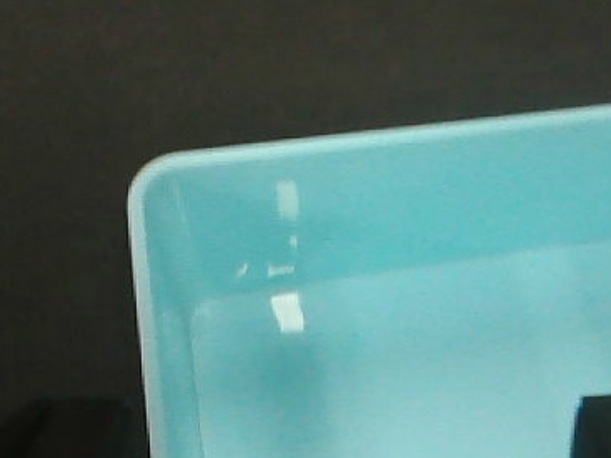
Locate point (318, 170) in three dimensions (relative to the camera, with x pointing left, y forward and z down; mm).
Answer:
(-4, 261, -18)

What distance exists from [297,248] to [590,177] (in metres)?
0.112

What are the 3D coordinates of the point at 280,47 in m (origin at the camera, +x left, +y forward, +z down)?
(0.011, 0.381, -0.084)

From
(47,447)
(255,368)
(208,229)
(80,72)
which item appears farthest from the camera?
(80,72)

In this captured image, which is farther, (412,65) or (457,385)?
(412,65)

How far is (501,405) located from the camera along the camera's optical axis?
32.7 cm

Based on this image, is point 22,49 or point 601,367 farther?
point 22,49

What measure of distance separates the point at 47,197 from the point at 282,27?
0.435 ft

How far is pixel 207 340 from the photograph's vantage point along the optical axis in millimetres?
324

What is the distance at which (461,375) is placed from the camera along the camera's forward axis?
0.330 m

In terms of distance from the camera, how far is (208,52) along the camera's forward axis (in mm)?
376

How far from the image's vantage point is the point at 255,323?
329 millimetres

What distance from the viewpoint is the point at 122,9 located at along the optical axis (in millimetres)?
379

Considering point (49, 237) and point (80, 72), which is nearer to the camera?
point (49, 237)

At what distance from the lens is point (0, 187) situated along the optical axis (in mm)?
338

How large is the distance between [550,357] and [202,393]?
0.464 ft

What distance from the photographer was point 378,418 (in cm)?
32.1

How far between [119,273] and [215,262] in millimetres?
47

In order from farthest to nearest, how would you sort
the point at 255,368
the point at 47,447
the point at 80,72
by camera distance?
the point at 80,72
the point at 255,368
the point at 47,447

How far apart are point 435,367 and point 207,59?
17.0 centimetres

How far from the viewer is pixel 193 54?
37.4cm

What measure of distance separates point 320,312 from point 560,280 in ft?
0.343

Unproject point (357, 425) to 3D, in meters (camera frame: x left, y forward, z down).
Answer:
(-0.020, 0.319, 0.076)
